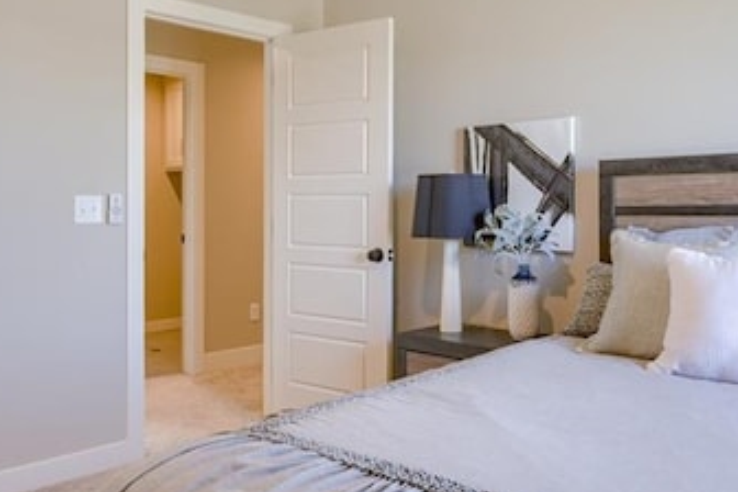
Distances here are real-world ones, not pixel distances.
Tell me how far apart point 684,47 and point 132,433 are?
9.60 feet

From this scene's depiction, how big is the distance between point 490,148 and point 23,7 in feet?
6.87

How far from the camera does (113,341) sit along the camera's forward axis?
10.8ft

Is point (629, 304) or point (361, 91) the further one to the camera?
point (361, 91)

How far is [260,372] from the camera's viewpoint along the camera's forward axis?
5.13 meters

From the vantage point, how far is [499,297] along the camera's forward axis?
335cm

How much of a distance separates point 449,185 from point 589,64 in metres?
0.78

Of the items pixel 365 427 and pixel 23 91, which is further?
pixel 23 91

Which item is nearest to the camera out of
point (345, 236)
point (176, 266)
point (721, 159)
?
point (721, 159)

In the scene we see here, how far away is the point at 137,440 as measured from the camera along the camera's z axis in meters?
3.40

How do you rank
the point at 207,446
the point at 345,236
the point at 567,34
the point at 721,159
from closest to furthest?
the point at 207,446
the point at 721,159
the point at 567,34
the point at 345,236

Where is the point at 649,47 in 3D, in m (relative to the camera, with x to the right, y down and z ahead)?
(1.12, -0.80, 2.77)

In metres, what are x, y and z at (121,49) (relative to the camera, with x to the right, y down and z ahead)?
(-1.13, -0.90, 3.24)

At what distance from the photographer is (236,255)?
5.31 metres

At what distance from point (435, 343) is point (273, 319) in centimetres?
121

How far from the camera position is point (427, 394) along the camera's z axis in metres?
1.65

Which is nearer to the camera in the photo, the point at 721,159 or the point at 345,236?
the point at 721,159

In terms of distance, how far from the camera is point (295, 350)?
3.81m

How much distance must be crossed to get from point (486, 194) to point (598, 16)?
0.90 meters

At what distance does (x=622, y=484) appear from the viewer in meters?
1.10

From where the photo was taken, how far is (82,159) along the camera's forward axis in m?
3.14

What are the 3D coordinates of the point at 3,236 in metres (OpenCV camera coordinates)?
(-1.48, -0.04, 2.92)

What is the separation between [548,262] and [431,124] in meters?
0.95
